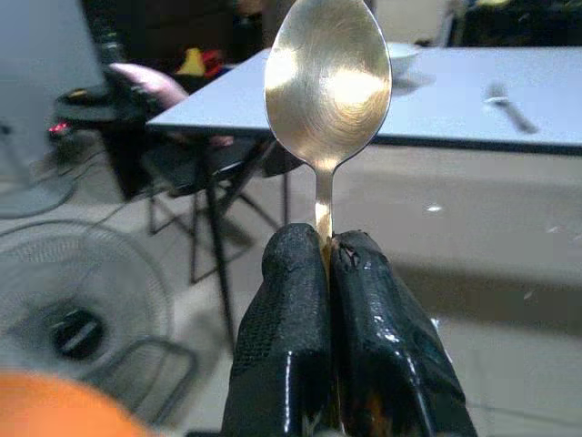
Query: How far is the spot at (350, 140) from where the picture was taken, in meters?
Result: 0.12 meters, roughly.
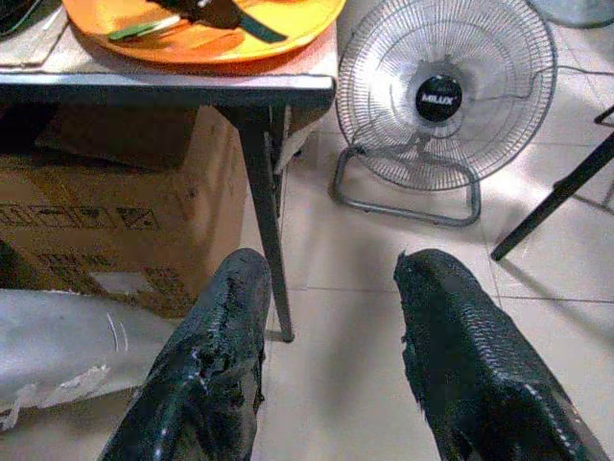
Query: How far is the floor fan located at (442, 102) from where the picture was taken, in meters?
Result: 0.76 meters, roughly.
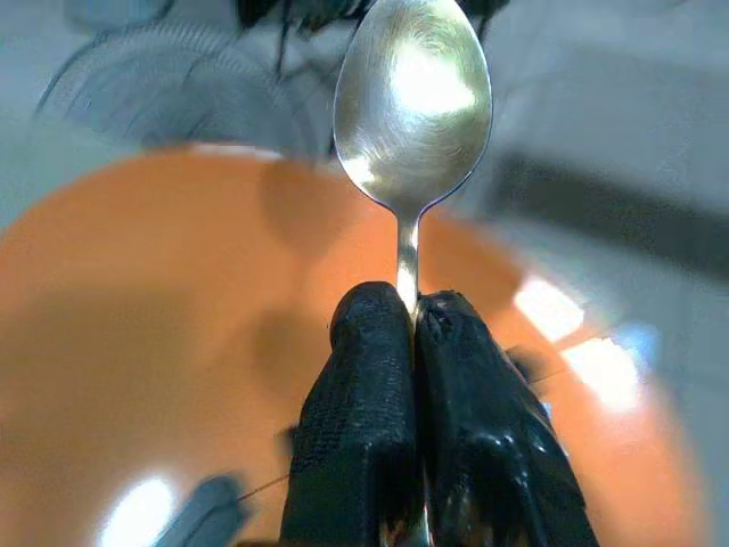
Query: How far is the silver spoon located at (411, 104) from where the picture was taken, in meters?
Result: 0.12 meters, roughly.
